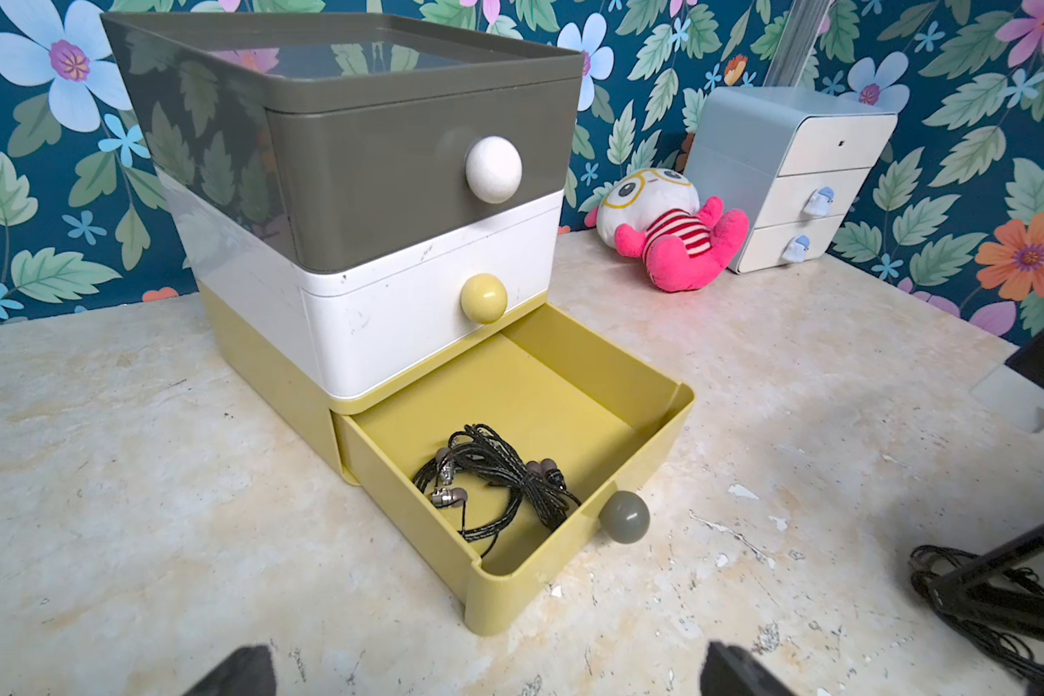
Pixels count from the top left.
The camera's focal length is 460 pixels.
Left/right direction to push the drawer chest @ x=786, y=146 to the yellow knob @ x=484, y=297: left.
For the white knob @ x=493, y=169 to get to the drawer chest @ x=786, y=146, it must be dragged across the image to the right.
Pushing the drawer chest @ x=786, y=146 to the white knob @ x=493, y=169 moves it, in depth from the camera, closer
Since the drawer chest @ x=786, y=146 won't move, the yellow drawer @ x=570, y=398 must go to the right in the image to meet it.
